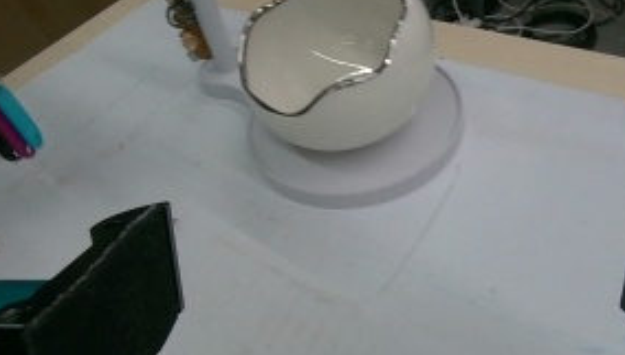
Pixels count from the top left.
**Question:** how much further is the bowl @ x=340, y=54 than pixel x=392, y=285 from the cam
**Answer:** Close to 0.095 m.

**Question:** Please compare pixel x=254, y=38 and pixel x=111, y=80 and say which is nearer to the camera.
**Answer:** The closer one is pixel x=254, y=38.

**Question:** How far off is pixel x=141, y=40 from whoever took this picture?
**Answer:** Looks like 0.552 m.

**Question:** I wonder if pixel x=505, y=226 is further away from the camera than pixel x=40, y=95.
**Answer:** Nope

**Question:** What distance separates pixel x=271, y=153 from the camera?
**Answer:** Pixel x=271, y=153 sits about 0.364 m away.

